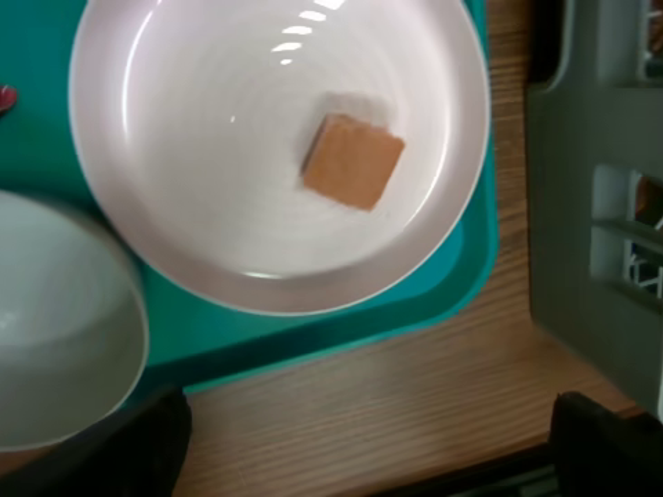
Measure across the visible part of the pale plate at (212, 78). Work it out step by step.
Physical size ≈ 18.3 cm
Edge pixels: (80, 157), (482, 157)
Size in the image = 482 - 80 = 402 px
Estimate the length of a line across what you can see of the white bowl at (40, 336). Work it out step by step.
Physical size ≈ 11.0 cm
Edge pixels: (37, 202), (37, 445)
Size in the image = 445 - 202 = 243 px
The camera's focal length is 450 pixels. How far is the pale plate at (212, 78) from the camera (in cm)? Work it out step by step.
Depth = focal length · physical size / size in the image = 450 · 18.3 / 402 = 20.5 cm
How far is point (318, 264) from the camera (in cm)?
24.6
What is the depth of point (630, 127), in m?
0.184
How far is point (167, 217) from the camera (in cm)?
21.7
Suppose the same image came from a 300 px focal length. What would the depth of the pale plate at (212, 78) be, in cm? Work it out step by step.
Depth = focal length · physical size / size in the image = 300 · 18.3 / 402 = 13.7 cm
